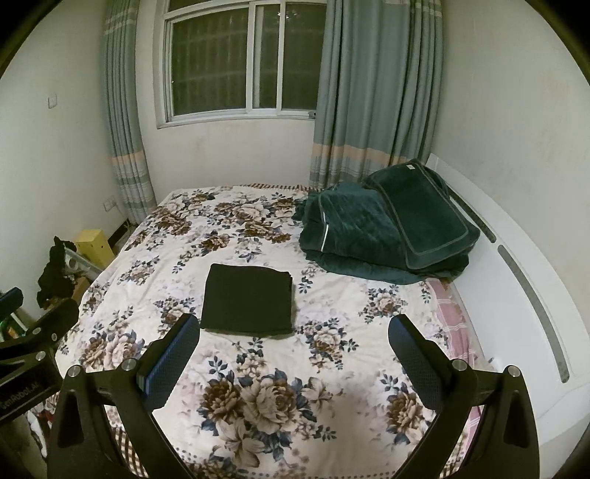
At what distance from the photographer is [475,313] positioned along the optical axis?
69.1cm

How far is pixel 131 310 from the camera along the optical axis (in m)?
0.682

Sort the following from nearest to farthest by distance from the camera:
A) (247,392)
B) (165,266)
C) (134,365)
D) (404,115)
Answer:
(134,365) → (247,392) → (165,266) → (404,115)

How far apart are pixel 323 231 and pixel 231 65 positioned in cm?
141.8

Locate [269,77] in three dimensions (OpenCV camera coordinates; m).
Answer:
(-0.176, -1.177, 1.292)

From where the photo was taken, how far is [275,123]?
4.544ft

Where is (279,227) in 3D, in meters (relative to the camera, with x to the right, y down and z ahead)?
(-0.069, -0.078, 1.113)

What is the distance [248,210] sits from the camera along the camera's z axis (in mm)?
1213

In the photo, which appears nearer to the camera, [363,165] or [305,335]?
[305,335]

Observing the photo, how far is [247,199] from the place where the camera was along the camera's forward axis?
131.2cm

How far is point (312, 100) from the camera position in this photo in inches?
54.25

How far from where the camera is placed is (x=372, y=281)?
874mm

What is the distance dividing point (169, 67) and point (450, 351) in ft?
7.766

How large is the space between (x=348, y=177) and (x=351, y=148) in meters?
0.220

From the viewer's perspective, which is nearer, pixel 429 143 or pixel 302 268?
pixel 302 268

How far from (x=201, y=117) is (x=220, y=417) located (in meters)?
1.778

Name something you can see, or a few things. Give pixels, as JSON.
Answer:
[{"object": "white headboard", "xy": [516, 279]}]

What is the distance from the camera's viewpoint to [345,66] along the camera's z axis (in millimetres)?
1070
